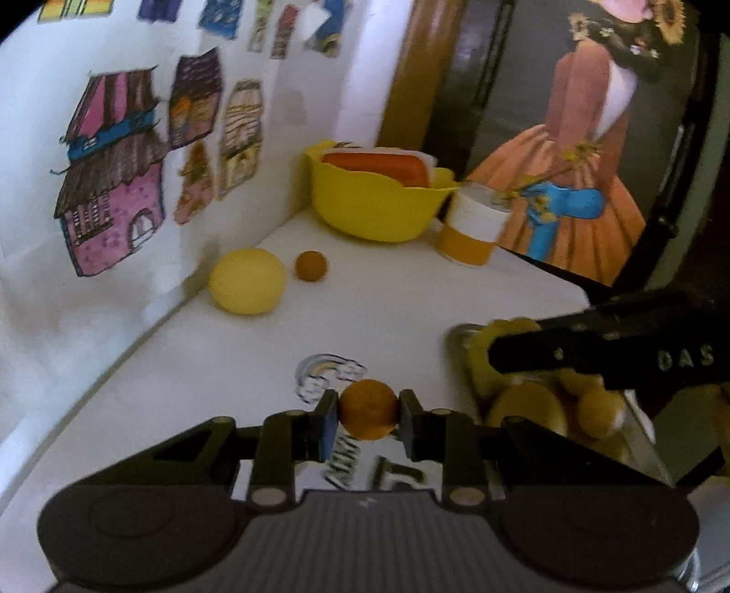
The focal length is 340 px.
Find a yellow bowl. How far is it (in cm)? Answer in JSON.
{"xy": [363, 205], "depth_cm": 38.0}
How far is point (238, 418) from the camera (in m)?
0.195
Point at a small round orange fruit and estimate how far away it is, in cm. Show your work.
Pixel: (368, 410)
Opposite edges: (368, 379), (368, 440)
Size in pixels = 440 - 379 = 61 px
Physical size ≈ 2.8 cm
Distance = focal length * physical size / size in pixels = 340 * 2.8 / 61 = 15.6 cm
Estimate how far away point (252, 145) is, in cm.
27.3
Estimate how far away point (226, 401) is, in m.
0.203
